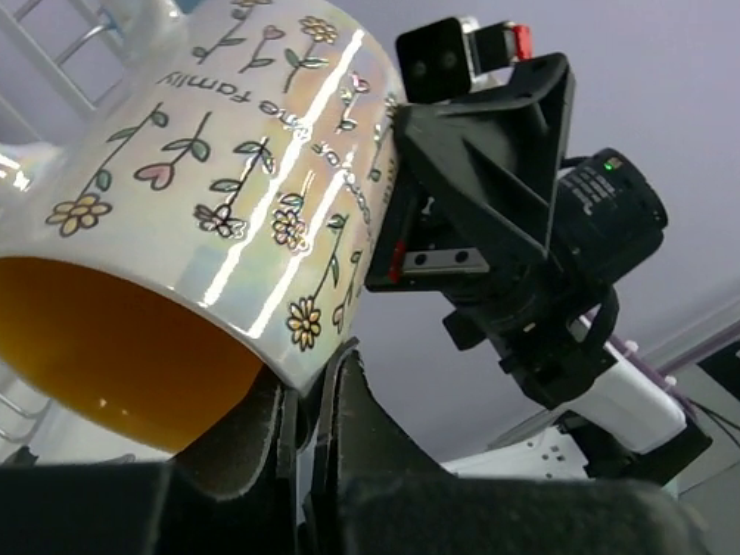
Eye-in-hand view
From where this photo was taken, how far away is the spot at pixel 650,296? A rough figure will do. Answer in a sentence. In camera coordinates, the spot at pixel 650,296 has a depth of 0.80 m.
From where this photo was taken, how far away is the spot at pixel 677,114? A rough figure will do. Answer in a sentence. In camera coordinates, the spot at pixel 677,114 has a depth of 0.71 m.
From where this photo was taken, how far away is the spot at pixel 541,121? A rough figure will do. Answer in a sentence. In camera coordinates, the spot at pixel 541,121 has a depth of 0.24 m.
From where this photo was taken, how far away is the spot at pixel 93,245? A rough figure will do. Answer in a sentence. In camera coordinates, the spot at pixel 93,245 has a depth of 0.11 m.
